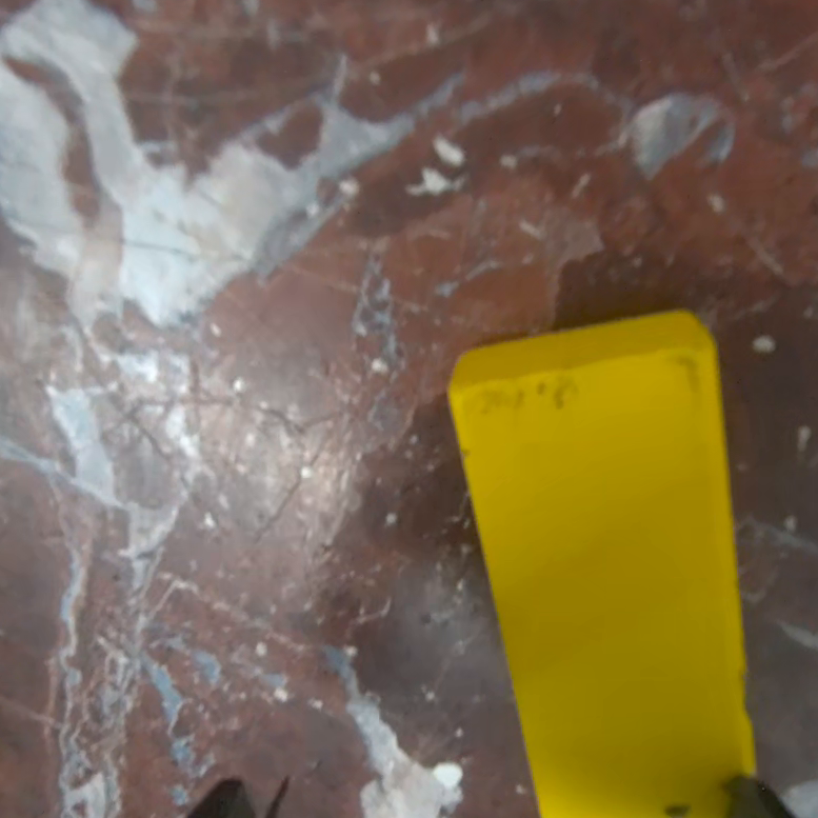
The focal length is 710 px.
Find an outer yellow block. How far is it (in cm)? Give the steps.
Position in the image: (612, 623)
Edge pixels: (511, 677), (744, 631)
Apparent size = √((744 − 511)² + (677 − 631)²) = 237 px
True size ≈ 3.0 cm
Depth = focal length × true size / apparent size = 710 × 3.0 / 237 = 9.0 cm
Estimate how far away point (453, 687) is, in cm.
11.2
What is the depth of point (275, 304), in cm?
9.4
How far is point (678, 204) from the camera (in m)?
0.09
